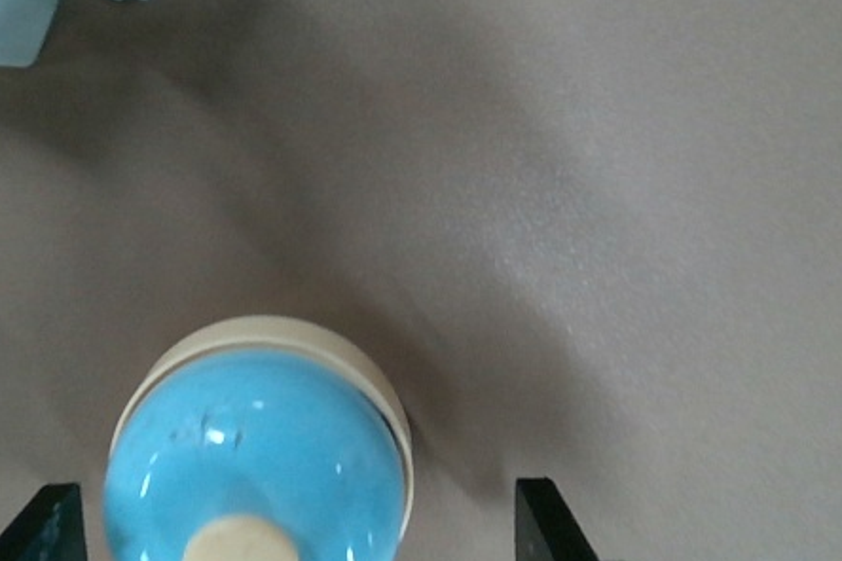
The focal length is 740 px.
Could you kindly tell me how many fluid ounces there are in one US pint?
There are 16 US fluid ounces in one US pint.

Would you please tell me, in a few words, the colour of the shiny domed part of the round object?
Bright sky blue

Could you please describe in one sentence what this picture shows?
A glossy blue domed object with a cream rim and knob sits on a plain greyish-brown surface, with two dark gripper tips at the bottom edge and part of a pale blue item in the top-left corner.

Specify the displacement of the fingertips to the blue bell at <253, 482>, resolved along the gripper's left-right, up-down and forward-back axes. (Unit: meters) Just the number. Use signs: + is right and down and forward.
(-0.006, -0.021, -0.037)

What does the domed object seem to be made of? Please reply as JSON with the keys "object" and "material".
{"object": "domed object", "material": "hard, glossy material, possibly glazed ceramic or plastic"}

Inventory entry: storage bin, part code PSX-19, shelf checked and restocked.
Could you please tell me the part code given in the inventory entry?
The part code is PSX-19.

